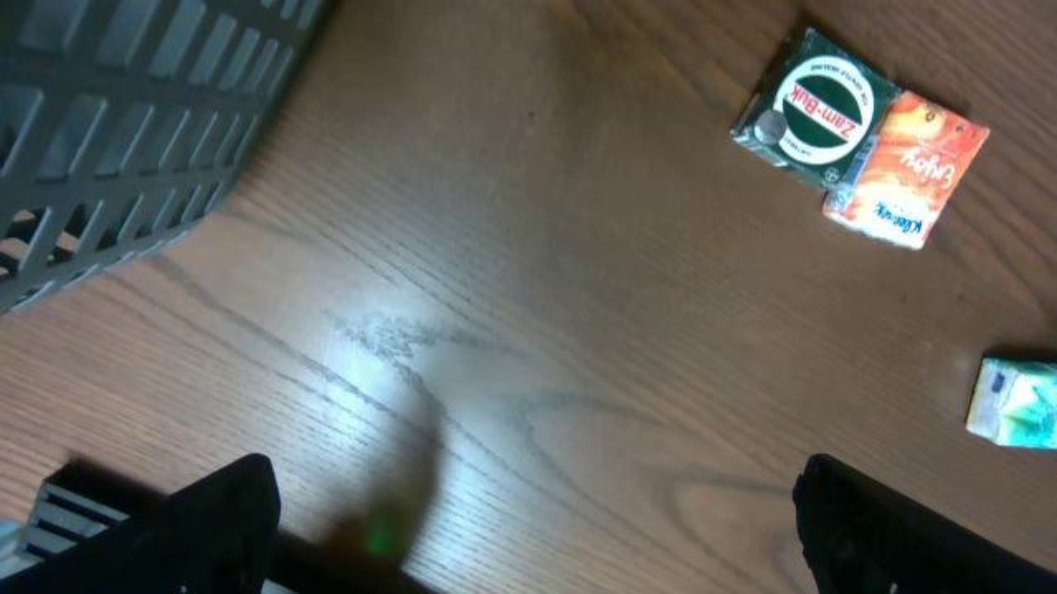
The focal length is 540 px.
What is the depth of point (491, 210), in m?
0.318
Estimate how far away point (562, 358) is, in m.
0.340
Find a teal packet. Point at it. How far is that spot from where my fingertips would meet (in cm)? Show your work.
Where the fingertips would meet: at (527, 488), depth ~ 9.5 cm
Teal packet: at (1011, 419), depth ~ 33.2 cm
Forward = object depth - fingertip depth = 33.2 - 9.5 = 23.7 cm
Right of the fingertips ~ 30.1 cm
Down from the fingertips ~ 4.2 cm
Total distance = sqrt(forward**2 + right**2 + down**2) = sqrt(23.7**2 + 30.1**2 + 4.2**2) = 38.5 cm
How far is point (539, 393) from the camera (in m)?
0.345
